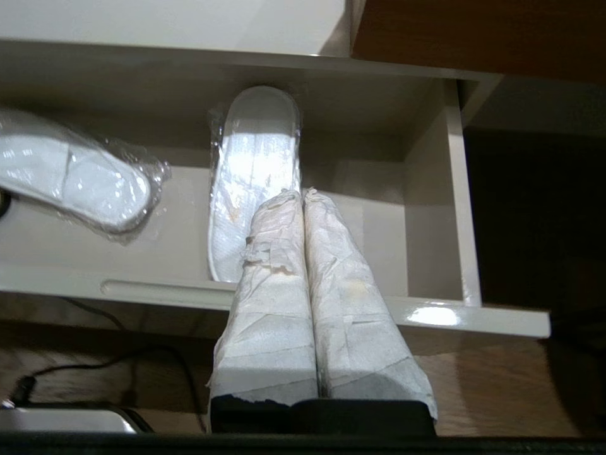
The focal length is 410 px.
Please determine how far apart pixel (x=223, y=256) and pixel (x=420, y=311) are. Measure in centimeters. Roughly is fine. 23 centimeters
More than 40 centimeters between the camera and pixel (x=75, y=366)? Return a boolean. true
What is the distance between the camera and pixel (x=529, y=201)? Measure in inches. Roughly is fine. 38 inches
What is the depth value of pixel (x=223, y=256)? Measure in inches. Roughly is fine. 17 inches
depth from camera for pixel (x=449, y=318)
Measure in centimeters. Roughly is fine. 29 centimeters
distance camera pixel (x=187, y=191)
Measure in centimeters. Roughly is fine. 51 centimeters
